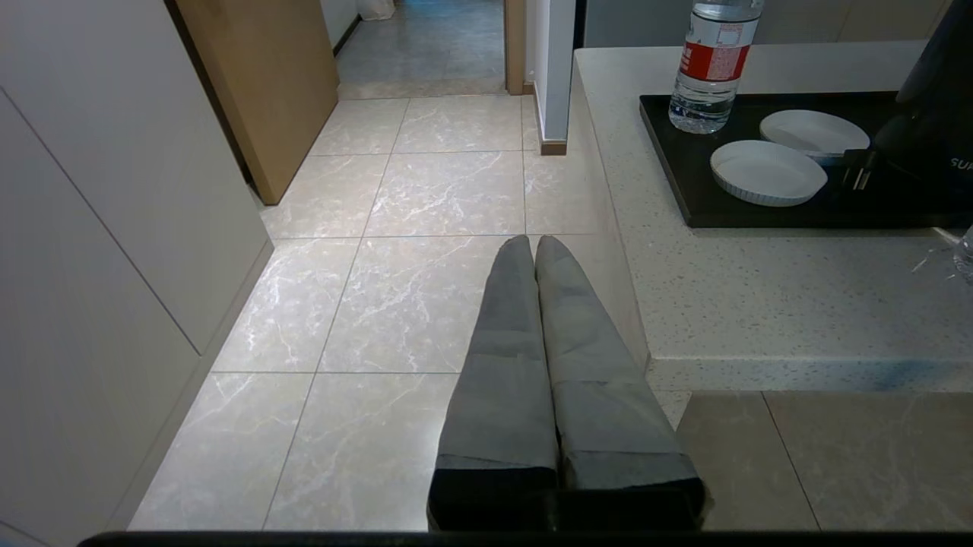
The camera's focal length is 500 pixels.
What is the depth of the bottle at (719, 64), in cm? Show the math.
True span ≈ 6.2 cm
Opposite edges: (682, 55), (742, 70)
Apparent span = √((742 - 682)² + (70 - 55)²) = 62 px
Depth = focal length · true span / apparent span = 500 · 6.2 / 62 = 50.0 cm
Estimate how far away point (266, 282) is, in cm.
169.9
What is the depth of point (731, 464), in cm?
113.4
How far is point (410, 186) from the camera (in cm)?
216.2
